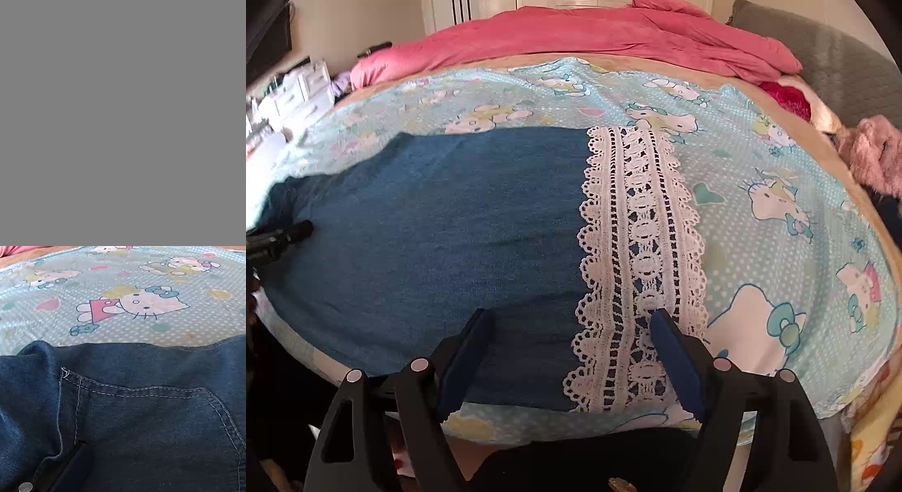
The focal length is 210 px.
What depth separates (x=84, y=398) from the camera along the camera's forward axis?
11.9 cm

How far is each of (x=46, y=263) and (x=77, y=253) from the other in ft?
0.242

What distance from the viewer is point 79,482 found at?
0.089 m

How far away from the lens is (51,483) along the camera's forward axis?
0.236 ft

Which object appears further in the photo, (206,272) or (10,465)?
(206,272)

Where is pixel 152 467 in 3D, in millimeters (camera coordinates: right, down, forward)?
(13, 48, 94)

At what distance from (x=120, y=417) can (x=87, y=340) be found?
3.91 inches

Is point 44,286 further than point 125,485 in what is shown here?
Yes

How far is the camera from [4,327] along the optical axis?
238 millimetres

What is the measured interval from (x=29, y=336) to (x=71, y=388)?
0.413 feet

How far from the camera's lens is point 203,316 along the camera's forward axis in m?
0.201

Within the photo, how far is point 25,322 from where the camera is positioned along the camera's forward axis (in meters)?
0.236

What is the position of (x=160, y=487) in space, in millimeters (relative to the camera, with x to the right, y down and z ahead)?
(15, 55, 87)

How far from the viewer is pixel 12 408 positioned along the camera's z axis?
108 millimetres

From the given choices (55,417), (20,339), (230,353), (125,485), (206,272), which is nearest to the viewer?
(125,485)

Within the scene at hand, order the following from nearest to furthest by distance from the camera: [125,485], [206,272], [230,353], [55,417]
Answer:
[125,485] → [55,417] → [230,353] → [206,272]

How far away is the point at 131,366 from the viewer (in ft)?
0.434

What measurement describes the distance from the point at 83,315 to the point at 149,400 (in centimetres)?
14.7

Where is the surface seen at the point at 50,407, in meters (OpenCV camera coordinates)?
(-0.043, 0.021, 0.115)

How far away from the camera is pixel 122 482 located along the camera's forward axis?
9.1 centimetres

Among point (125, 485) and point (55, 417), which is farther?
point (55, 417)

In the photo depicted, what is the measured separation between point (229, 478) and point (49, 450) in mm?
93

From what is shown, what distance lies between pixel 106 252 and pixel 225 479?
0.446 m
